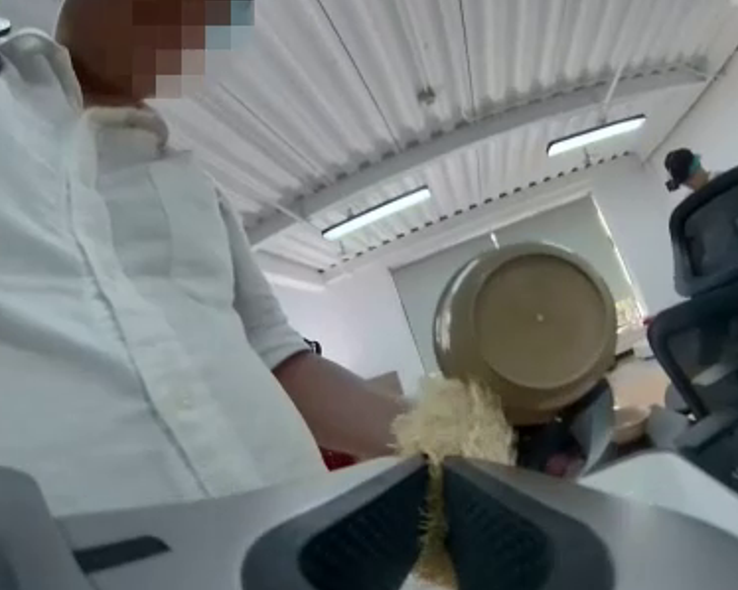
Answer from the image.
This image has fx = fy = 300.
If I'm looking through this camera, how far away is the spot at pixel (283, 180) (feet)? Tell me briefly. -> Roughly 8.8 feet from the viewpoint.
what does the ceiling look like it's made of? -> corrugated metal sheets
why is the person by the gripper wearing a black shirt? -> the shirt is white, not black
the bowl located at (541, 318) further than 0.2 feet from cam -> Yes
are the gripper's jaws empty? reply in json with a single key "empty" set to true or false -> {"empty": false}
